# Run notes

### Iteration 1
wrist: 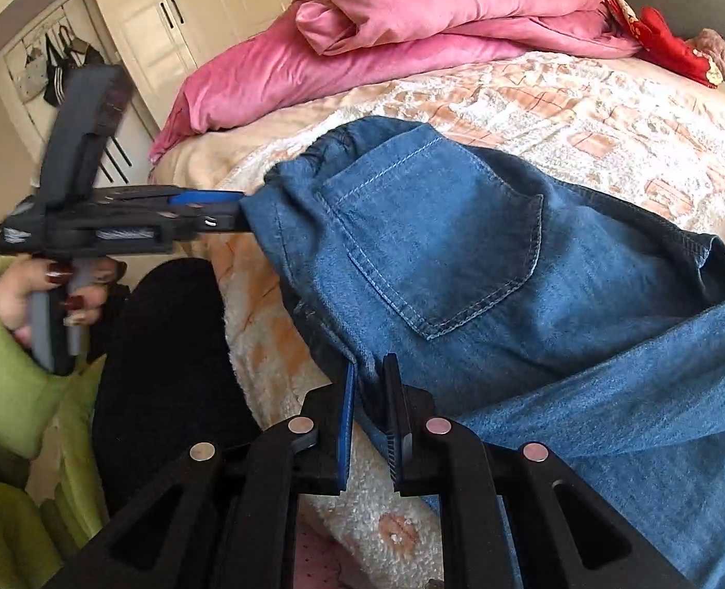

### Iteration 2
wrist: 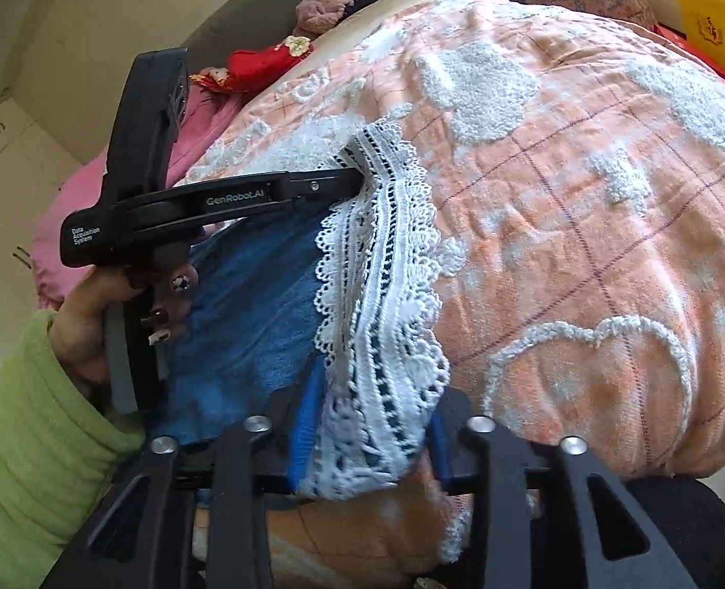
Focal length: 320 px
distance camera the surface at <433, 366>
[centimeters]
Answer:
About 9.8 centimeters.
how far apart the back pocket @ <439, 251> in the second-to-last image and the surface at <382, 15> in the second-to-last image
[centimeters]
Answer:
Close to 41.8 centimeters.
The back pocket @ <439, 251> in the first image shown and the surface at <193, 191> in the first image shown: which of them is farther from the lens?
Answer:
The surface at <193, 191> in the first image shown lies farther out.
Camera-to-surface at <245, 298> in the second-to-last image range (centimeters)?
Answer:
Its depth is about 23.0 centimeters.
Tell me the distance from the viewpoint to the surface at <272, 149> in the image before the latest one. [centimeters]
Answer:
The depth is 35.3 centimeters.
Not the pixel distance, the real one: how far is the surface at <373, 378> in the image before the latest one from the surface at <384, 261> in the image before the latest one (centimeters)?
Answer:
The distance is about 5.7 centimeters.
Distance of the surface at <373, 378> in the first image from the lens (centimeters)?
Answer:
I'd say 11.1 centimeters.
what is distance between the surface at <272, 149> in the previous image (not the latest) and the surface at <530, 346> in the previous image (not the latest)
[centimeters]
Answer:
I'd say 36.0 centimeters.
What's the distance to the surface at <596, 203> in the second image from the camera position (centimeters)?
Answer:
Looks like 10.1 centimeters.
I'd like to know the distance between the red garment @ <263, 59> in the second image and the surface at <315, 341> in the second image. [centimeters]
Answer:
Best guess: 112.6 centimeters.
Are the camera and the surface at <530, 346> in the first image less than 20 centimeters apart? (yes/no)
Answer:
Yes
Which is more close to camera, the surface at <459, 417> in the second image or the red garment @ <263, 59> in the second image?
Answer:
The surface at <459, 417> in the second image is the nearer one.
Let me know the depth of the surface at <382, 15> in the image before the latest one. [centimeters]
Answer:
It's roughly 32.3 centimeters from the lens.
